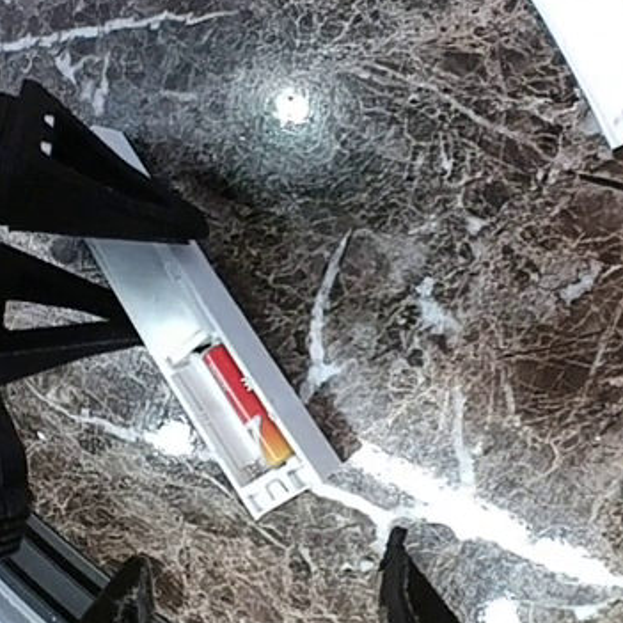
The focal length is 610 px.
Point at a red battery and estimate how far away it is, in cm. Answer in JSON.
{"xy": [231, 378], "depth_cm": 19.5}
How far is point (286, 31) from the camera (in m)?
0.21
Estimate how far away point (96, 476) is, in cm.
24.7
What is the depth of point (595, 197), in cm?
16.3
